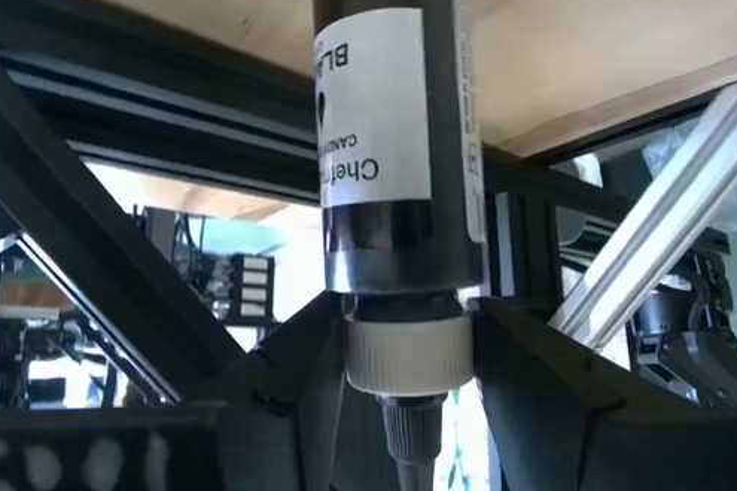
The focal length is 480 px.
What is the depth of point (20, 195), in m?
0.112
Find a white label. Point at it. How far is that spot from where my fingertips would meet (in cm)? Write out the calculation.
Where the fingertips would meet: pixel (413, 313), depth ≈ 11.0 cm
White label: pixel (369, 45), depth ≈ 9.1 cm
Ahead = object depth - fingertip depth = 9.1 - 11.0 = -1.9 cm
Right of the fingertips ≈ -1.0 cm
Down from the fingertips ≈ -5.4 cm
Straight-line distance = √(ahead² + right² + down²) = √((-1.9)² + (-1.0)² + (-5.4)²) = 5.8 cm
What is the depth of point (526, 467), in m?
0.079
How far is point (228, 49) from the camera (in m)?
0.150
